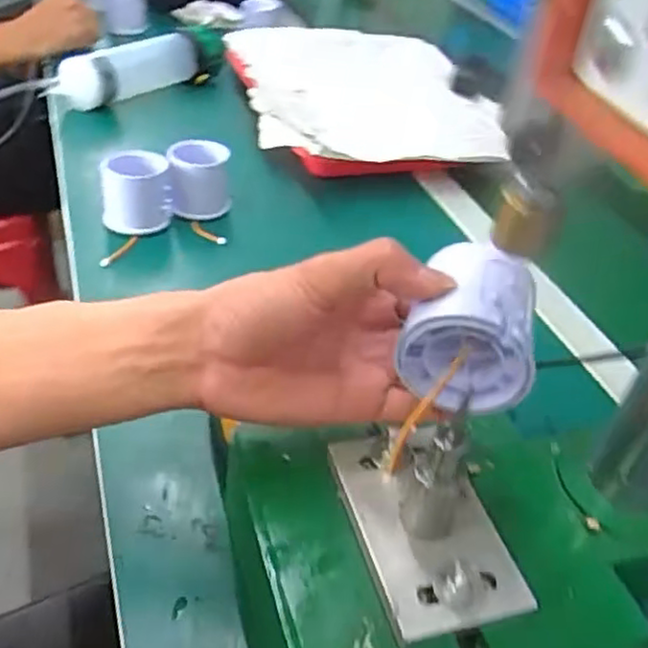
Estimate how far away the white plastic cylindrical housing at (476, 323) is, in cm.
28.8
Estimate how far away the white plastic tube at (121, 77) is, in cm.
78.1
